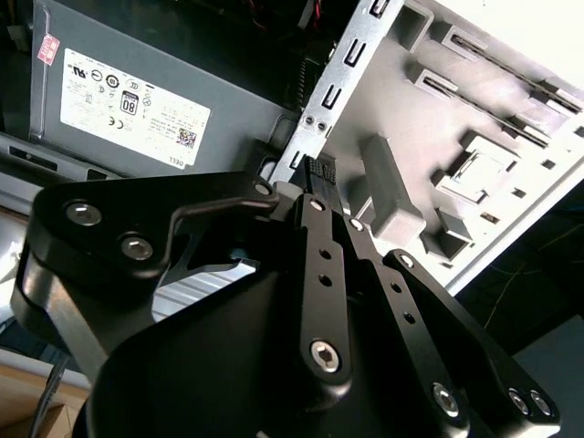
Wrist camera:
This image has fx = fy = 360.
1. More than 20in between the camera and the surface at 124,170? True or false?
false
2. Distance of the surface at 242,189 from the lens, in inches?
4.4in
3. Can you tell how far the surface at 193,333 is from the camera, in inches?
2.6in
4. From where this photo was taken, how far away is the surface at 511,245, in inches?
56.4in
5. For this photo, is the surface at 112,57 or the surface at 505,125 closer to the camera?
the surface at 112,57
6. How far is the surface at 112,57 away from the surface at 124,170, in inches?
2.6in
